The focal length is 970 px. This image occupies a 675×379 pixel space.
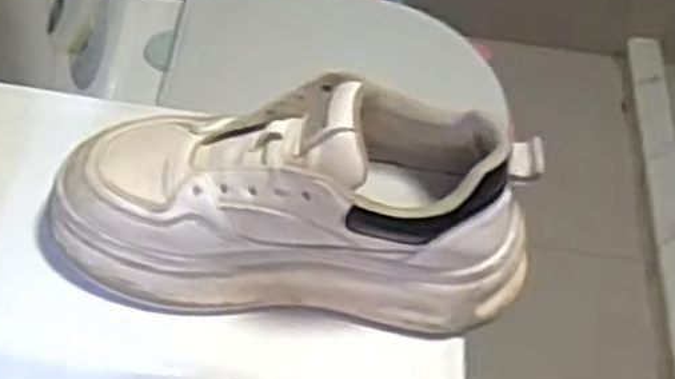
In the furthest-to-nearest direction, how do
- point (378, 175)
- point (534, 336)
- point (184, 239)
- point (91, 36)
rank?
1. point (534, 336)
2. point (91, 36)
3. point (378, 175)
4. point (184, 239)

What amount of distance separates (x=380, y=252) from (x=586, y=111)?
1289mm

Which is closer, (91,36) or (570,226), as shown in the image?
(91,36)

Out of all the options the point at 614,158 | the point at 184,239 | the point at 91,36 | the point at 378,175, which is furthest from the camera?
the point at 614,158

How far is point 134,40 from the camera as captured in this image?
1.257m

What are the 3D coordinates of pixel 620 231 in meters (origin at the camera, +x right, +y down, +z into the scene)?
(0.447, 0.069, 1.623)

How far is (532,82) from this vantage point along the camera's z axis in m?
1.743

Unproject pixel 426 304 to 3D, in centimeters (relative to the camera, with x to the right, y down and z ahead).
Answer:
(4.7, 6.2, 52.9)

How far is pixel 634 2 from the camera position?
1743mm

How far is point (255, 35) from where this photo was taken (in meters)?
1.233

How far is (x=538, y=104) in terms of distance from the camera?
1.705 m

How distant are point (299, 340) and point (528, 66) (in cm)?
130.9

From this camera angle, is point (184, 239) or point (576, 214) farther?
point (576, 214)

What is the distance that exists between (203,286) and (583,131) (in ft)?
4.203

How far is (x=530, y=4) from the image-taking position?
5.729 ft

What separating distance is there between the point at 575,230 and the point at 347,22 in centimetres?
58.5

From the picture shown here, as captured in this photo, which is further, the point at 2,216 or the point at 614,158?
the point at 614,158

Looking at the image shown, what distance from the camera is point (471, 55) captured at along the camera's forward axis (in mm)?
1286

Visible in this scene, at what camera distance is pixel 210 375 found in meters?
0.531

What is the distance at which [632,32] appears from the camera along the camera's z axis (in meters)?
1.768

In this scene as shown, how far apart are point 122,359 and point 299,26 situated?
780mm

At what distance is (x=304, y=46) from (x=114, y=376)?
78.5 cm

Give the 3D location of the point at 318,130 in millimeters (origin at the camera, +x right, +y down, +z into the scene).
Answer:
(-10, -28, 460)
